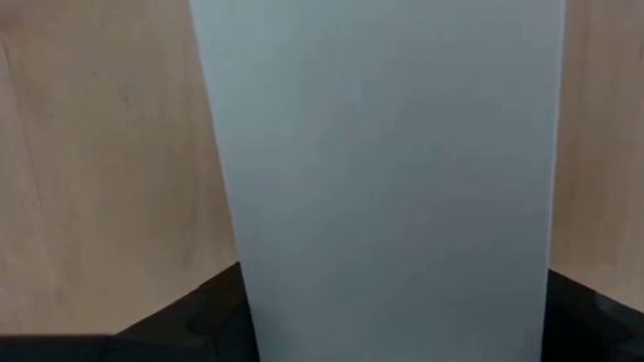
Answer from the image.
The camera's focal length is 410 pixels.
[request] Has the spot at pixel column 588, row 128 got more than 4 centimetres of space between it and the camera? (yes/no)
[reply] yes
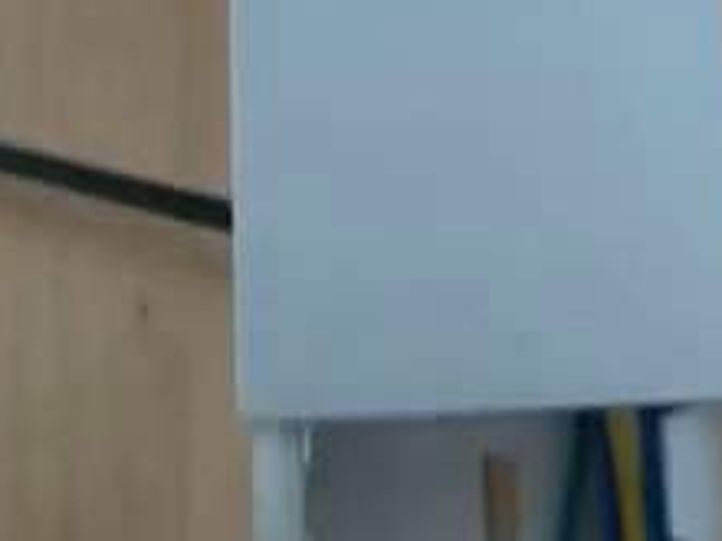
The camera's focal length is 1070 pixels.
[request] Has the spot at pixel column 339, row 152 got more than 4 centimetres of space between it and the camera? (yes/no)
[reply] yes
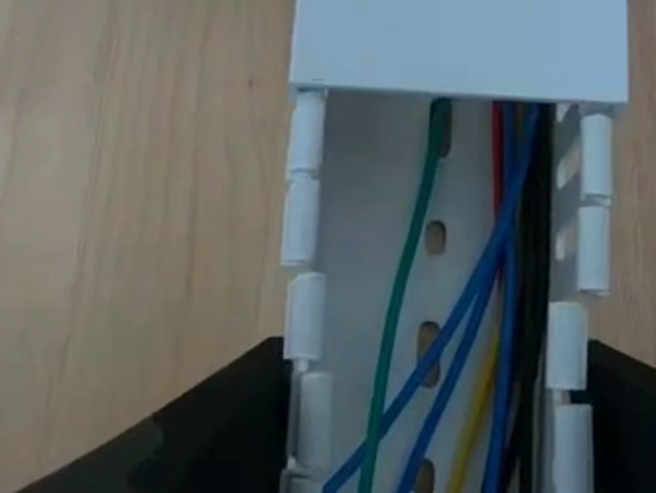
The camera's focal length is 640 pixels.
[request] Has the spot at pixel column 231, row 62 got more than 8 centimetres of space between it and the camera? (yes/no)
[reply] yes
